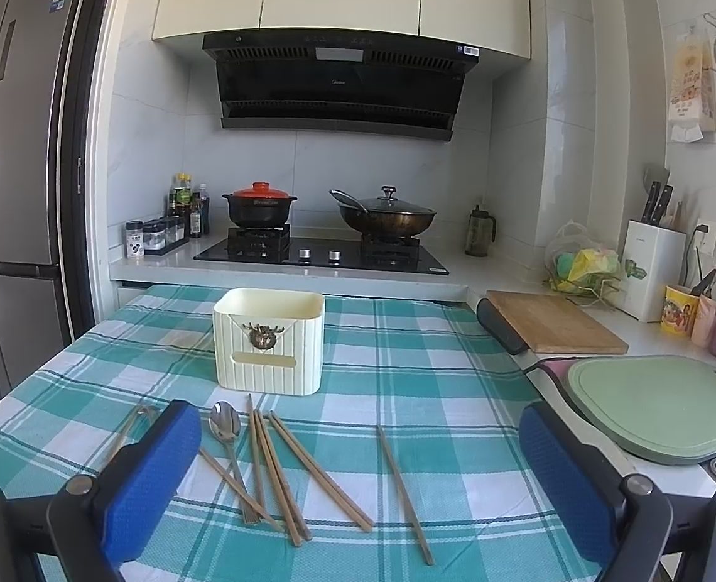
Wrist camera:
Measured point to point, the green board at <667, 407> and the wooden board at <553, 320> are 33 cm apart.
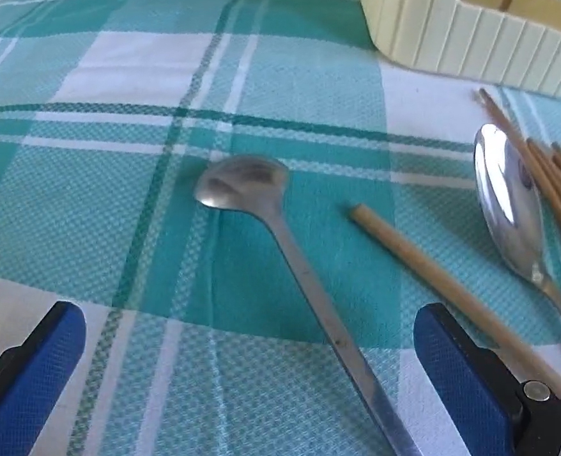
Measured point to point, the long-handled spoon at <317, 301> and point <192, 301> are 4 cm apart.
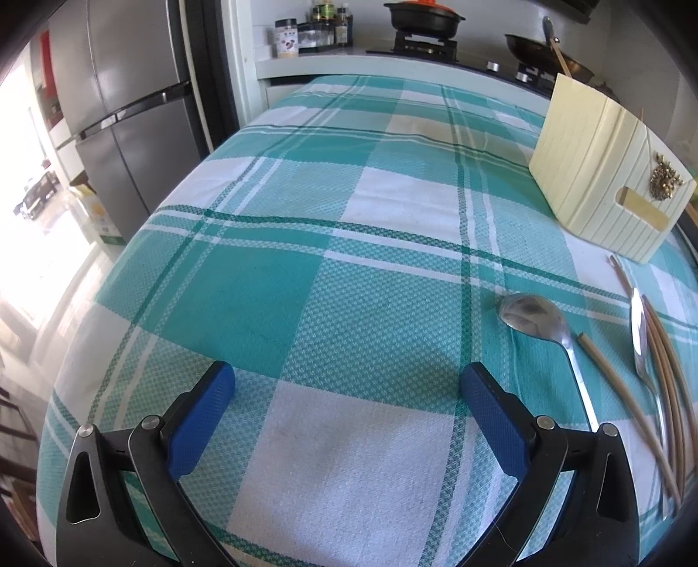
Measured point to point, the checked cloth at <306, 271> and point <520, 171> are 25 cm apart.
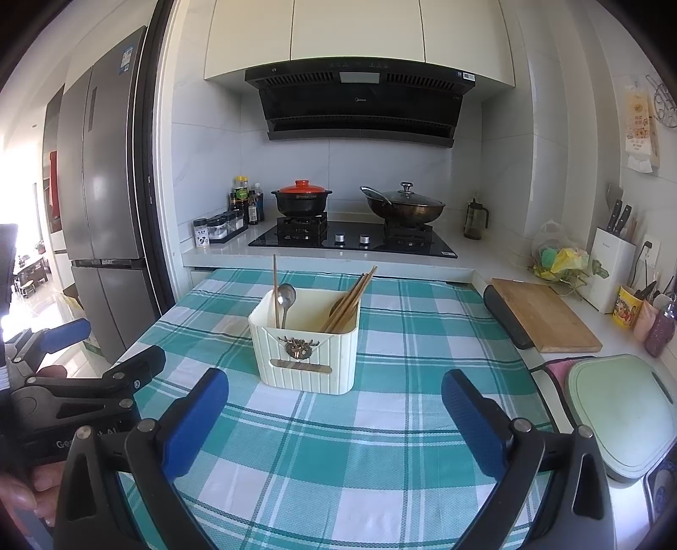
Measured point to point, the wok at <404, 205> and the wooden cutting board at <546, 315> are 59 cm apart.
